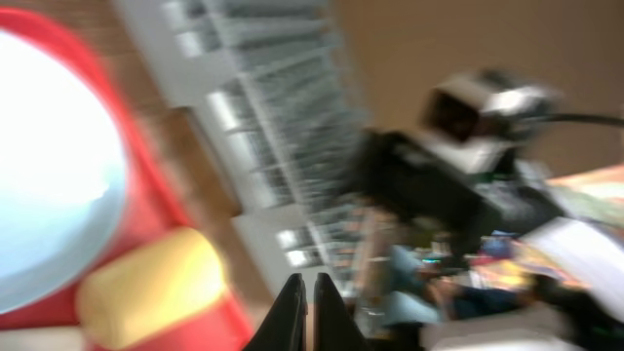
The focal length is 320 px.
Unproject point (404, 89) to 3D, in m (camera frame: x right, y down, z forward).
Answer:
(0.231, -0.221, 0.800)

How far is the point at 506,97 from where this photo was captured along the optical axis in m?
0.206

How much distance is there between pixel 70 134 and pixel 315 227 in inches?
10.23

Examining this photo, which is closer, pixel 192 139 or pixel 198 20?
pixel 198 20

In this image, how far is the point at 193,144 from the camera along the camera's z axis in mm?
378

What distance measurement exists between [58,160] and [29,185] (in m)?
0.028

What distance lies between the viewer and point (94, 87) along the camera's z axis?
272 millimetres

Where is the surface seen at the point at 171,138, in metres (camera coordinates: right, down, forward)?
(-0.157, -0.042, 0.350)

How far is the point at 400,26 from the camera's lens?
752 millimetres

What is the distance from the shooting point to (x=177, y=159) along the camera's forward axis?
352 mm

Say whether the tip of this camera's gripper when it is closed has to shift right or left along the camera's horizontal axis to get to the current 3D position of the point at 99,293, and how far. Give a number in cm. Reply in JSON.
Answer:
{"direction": "left", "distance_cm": 14.3}

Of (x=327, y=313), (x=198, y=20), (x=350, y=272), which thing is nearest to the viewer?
(x=327, y=313)

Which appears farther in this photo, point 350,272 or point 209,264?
point 350,272

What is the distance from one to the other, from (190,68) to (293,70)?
0.288 m

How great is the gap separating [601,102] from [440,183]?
2.512ft

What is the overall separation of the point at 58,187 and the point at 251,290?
250 millimetres

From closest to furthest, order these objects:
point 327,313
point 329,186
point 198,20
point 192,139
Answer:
point 327,313 < point 198,20 < point 192,139 < point 329,186

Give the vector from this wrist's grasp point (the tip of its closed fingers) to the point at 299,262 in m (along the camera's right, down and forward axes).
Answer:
(-0.016, 0.079, 0.318)

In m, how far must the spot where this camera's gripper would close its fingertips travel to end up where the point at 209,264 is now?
0.176

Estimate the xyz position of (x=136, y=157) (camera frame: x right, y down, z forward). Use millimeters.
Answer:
(-166, -18, 297)

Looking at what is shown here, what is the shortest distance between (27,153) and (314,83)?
51.5cm

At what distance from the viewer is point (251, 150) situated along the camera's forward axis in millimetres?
370

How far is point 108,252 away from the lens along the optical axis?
0.261 m

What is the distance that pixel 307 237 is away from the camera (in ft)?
1.294

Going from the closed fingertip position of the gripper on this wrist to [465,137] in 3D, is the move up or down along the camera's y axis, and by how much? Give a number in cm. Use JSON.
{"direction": "up", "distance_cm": 6.2}

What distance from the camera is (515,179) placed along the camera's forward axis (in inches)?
11.32

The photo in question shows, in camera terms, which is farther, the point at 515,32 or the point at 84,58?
the point at 515,32
